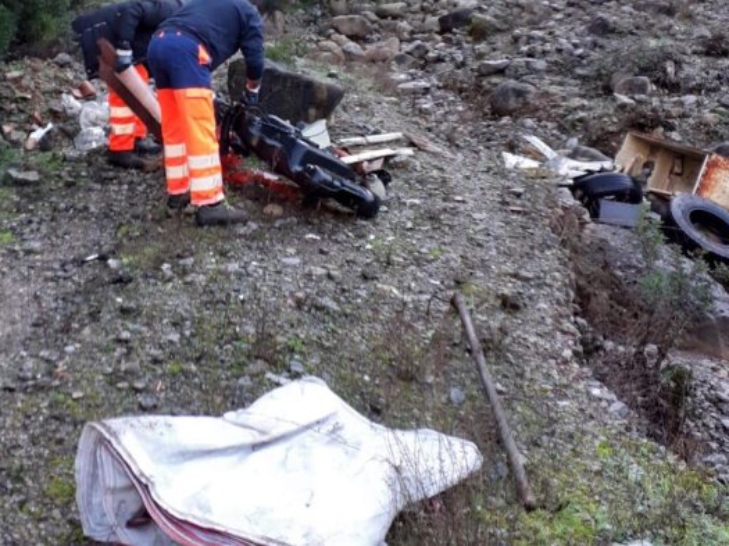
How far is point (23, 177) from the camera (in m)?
6.596
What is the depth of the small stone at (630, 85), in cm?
1007.0
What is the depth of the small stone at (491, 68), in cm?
1096.9
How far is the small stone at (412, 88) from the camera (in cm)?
1051.6
